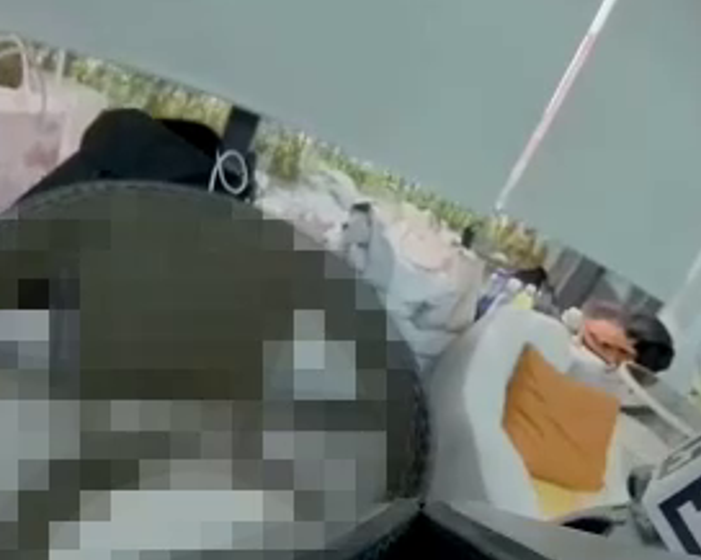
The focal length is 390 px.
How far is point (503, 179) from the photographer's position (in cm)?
117.6

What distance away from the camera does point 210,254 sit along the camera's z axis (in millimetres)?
465

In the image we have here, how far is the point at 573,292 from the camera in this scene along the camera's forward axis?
1618 mm

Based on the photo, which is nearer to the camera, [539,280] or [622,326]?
[539,280]

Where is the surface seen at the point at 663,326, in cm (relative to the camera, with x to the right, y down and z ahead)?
(167.5, 22.8, 168.9)

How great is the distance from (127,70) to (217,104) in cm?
22.1

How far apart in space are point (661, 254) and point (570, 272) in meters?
0.595

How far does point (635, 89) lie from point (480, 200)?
0.760 meters

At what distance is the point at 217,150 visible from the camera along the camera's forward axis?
69.7cm

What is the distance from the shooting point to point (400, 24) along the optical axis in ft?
2.878

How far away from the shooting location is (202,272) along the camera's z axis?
0.464 m

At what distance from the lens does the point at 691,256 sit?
1754 millimetres

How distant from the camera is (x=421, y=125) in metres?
1.022

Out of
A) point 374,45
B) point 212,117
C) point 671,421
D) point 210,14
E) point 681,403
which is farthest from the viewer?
point 681,403

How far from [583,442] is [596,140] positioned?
1045 mm

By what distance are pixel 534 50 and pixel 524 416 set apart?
1060 mm

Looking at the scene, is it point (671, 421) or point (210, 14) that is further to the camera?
point (671, 421)

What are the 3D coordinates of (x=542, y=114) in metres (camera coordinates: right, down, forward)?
(0.591, -0.535, 1.098)

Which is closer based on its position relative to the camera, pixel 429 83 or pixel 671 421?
pixel 429 83

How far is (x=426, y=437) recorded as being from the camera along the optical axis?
444mm

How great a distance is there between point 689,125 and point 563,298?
98.8 cm

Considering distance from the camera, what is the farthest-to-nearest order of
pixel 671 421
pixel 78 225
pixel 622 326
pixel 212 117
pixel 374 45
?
pixel 622 326 → pixel 671 421 → pixel 212 117 → pixel 374 45 → pixel 78 225

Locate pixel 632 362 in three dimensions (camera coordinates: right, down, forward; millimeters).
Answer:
(1417, 404, 1630)
